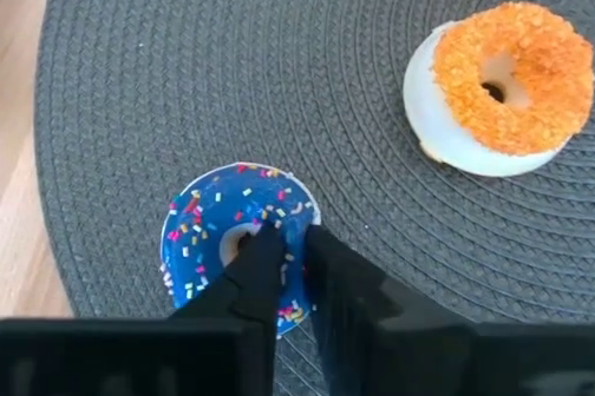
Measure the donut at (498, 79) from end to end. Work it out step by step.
Physical size ≈ 4.5 cm
Edge pixels: (499, 6), (499, 176)
Size in the image = 176 − 6 = 170 px
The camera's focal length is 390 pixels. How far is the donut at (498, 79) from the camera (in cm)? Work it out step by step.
Distance from the camera = focal length × physical size ÷ size in the image = 390 × 4.5 ÷ 170 = 10.3 cm
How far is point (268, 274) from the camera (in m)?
0.080
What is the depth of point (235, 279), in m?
0.074
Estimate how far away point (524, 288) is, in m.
0.112
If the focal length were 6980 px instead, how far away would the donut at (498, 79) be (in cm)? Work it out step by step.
Distance from the camera = focal length × physical size ÷ size in the image = 6980 × 4.5 ÷ 170 = 184.8 cm
